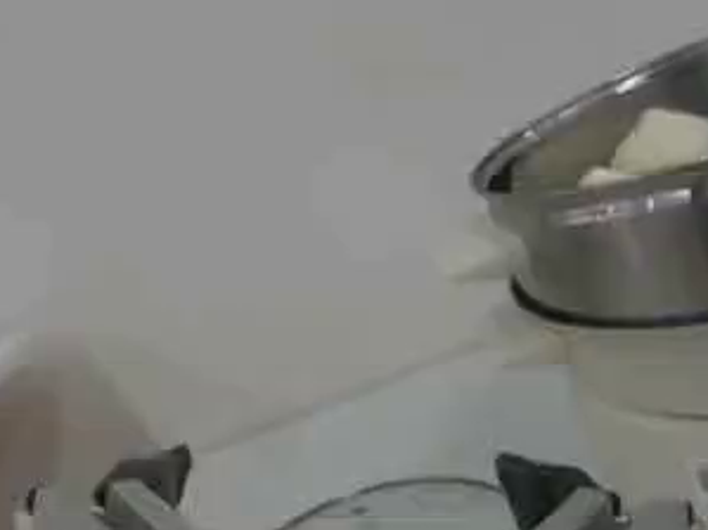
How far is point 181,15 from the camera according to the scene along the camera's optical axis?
724mm

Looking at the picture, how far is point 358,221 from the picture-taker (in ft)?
2.532

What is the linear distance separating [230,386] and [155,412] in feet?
0.303

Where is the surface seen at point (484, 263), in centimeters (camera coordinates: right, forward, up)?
(6.9, 42.1, 0.0)

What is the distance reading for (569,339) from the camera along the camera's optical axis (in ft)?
1.353

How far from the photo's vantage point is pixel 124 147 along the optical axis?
76.1 cm

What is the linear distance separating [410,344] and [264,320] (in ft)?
0.502

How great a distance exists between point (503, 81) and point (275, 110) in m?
0.213

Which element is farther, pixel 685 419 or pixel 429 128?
pixel 429 128

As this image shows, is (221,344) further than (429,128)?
Yes

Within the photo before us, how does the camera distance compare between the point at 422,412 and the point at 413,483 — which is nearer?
the point at 413,483

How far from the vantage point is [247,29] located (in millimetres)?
724

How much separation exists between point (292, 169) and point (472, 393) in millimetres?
272

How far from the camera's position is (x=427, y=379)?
77.7 cm

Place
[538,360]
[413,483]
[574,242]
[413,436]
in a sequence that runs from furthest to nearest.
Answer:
1. [413,436]
2. [413,483]
3. [538,360]
4. [574,242]

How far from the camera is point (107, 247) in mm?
791

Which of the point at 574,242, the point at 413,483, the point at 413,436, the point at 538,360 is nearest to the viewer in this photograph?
the point at 574,242

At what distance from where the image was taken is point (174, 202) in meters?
0.775

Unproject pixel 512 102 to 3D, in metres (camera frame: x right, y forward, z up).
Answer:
(0.145, 0.732, 0.149)

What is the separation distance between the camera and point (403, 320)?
31.47 inches

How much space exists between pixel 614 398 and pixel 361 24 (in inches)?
17.15

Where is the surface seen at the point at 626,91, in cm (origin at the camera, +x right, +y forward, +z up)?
(19.0, 56.0, 12.2)

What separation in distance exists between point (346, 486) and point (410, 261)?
234 mm
